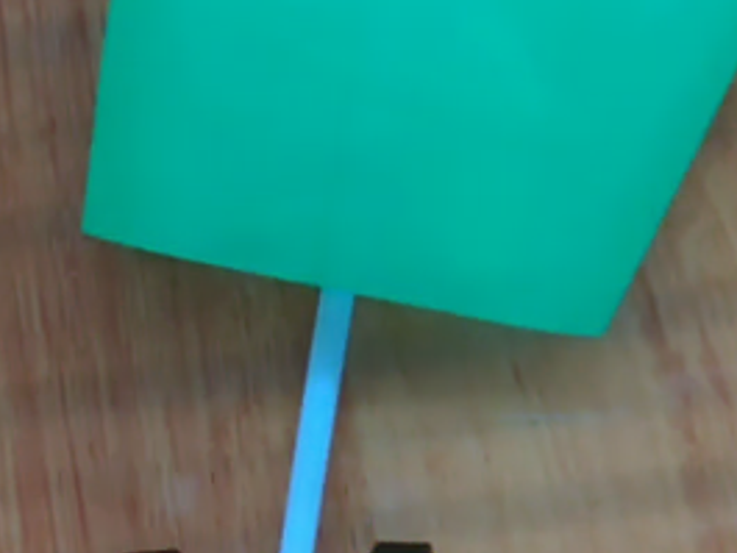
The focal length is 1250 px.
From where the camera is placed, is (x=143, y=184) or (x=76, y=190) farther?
(x=76, y=190)

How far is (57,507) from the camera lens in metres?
0.285

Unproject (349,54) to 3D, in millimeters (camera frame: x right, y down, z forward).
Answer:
(-4, -45, 254)

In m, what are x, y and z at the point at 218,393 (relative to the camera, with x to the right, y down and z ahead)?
(-0.034, 0.027, 0.285)

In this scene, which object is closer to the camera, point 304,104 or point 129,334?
point 304,104

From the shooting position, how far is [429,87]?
256 millimetres

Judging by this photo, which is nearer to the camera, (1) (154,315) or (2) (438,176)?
(2) (438,176)

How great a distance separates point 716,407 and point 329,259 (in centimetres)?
9.8

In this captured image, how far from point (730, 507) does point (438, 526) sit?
6.6 centimetres

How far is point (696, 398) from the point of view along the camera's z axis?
288 millimetres

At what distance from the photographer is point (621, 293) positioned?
0.268 m

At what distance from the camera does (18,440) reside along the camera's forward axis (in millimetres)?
284

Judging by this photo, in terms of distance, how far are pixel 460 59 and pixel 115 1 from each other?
0.072 m

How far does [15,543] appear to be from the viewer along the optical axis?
0.286m

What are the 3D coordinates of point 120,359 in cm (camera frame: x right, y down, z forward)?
(-5.6, 1.9, 28.3)

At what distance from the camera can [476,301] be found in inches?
10.21

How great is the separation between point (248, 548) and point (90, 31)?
0.123 m

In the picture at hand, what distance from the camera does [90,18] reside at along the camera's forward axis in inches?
10.86

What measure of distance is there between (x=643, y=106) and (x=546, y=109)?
2.0 cm

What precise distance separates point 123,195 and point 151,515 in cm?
7.8

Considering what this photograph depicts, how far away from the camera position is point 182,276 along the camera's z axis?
283 millimetres
